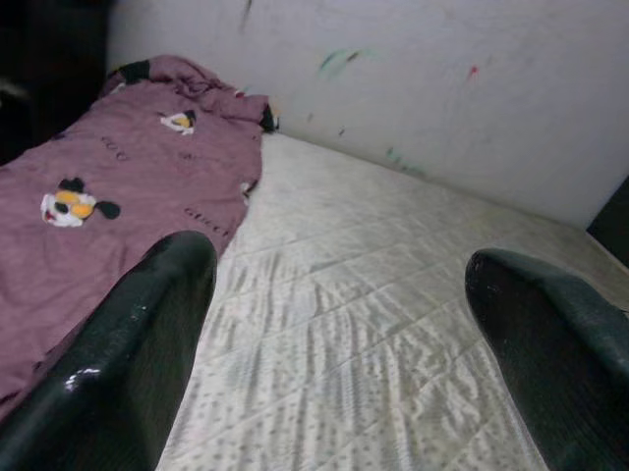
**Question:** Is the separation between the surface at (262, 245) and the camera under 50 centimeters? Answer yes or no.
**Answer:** no

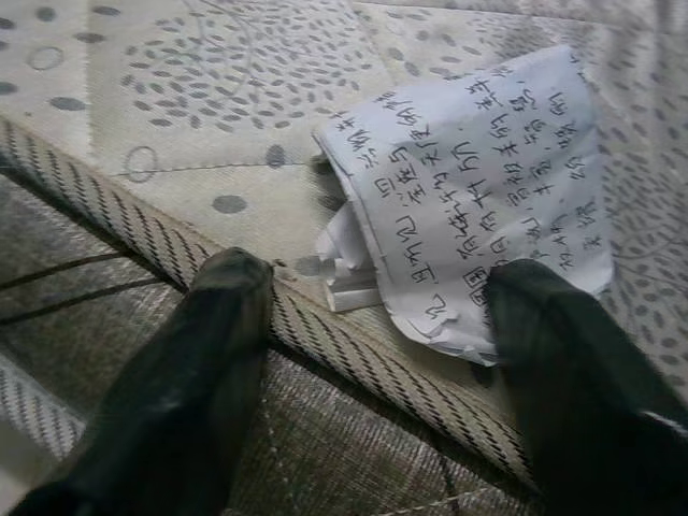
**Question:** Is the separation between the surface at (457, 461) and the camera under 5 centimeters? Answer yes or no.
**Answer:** no

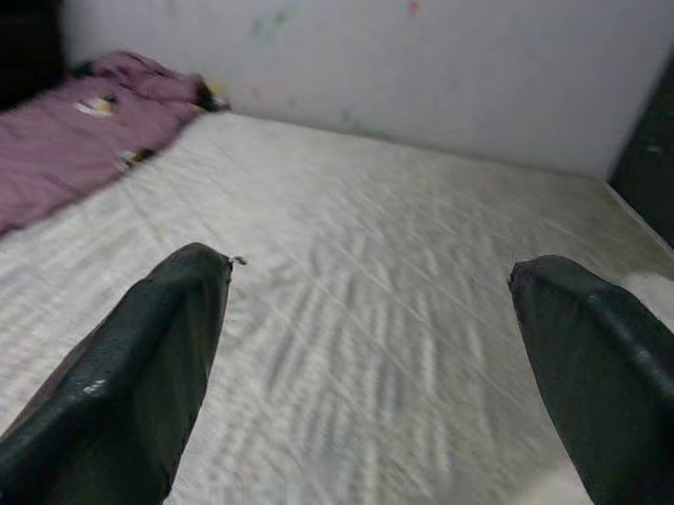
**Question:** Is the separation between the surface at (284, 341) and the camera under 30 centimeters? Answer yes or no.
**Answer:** no

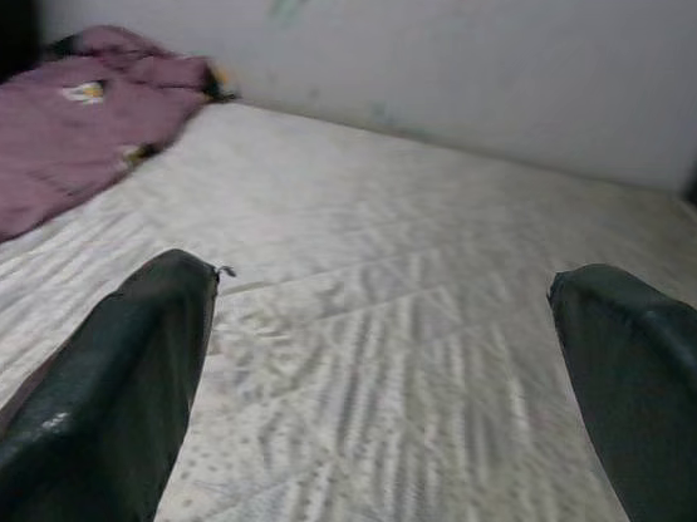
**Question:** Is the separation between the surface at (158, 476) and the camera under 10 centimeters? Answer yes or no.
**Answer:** yes

